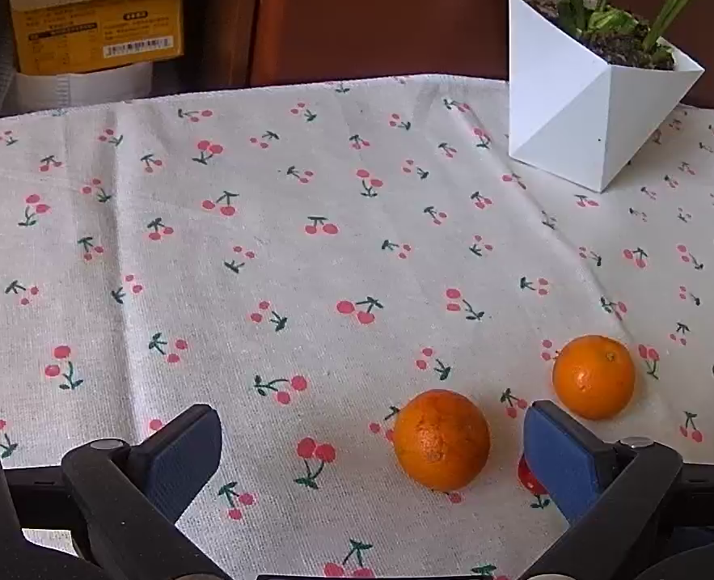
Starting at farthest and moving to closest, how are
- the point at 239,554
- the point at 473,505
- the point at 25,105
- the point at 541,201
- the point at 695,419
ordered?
the point at 25,105, the point at 541,201, the point at 695,419, the point at 473,505, the point at 239,554

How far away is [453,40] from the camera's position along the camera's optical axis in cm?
33.0

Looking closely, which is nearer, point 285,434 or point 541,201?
point 285,434

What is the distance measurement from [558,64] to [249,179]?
6.36 inches

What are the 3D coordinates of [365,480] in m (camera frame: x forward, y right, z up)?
(0.188, 0.002, -0.061)

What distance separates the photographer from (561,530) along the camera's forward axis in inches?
7.38

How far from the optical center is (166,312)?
0.693ft

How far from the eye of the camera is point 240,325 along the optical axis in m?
0.22

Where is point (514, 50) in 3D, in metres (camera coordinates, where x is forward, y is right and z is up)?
(0.303, 0.085, 0.130)

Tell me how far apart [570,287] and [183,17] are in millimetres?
345

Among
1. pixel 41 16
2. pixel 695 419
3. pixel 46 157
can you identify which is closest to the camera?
pixel 695 419

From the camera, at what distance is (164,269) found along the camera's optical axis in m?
0.23

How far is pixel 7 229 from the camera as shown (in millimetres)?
218

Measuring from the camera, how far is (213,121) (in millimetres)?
290

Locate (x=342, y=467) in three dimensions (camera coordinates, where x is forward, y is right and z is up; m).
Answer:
(0.189, -0.005, -0.057)

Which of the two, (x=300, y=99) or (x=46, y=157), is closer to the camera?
(x=46, y=157)

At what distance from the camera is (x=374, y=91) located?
32.9 centimetres

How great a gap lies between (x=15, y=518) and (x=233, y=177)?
0.21m

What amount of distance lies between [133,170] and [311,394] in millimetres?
133

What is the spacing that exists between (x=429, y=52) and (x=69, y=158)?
208mm

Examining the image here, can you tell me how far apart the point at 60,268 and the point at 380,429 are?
0.438 feet

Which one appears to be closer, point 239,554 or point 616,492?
point 616,492

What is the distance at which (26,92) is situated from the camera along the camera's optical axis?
15.44 inches
